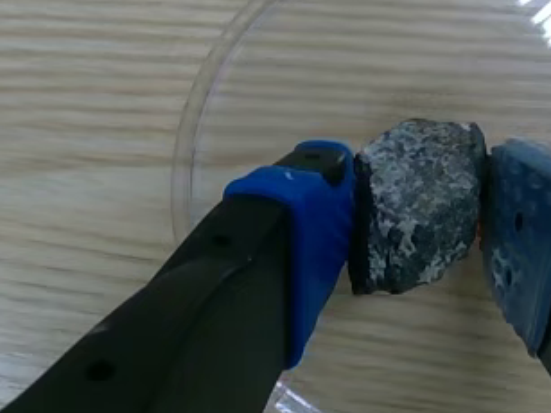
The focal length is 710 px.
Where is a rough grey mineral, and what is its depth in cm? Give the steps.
Location: (419, 173)
Edges: (356, 204), (478, 212)
Span in pixels = √((478 - 356)² + (212 - 204)²) = 122 px
True span ≈ 2.3 cm
Depth = focal length × true span / span in pixels = 710 × 2.3 / 122 = 13.4 cm
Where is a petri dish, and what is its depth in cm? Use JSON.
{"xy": [487, 24], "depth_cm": 12.6}
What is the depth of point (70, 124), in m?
0.13
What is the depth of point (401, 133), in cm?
13.6
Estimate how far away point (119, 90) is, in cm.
13.2
